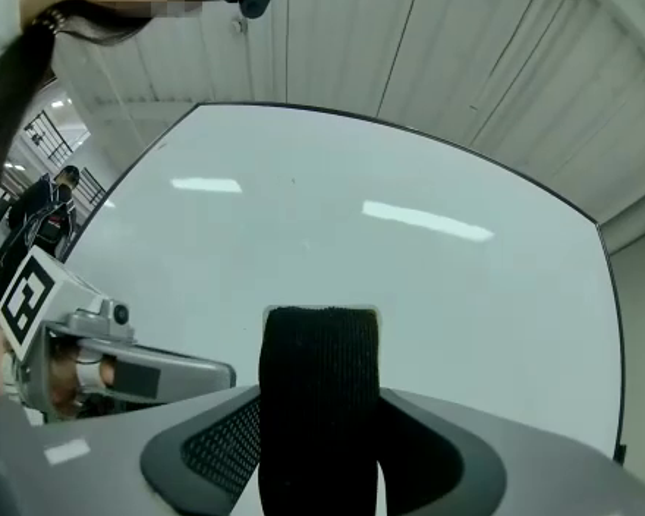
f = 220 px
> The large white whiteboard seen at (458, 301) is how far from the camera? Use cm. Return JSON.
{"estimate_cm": 26.7}
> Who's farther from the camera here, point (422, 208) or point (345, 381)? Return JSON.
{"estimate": "point (422, 208)"}
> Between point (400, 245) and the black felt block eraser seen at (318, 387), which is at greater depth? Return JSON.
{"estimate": "point (400, 245)"}
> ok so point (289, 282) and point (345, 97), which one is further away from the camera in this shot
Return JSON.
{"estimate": "point (345, 97)"}
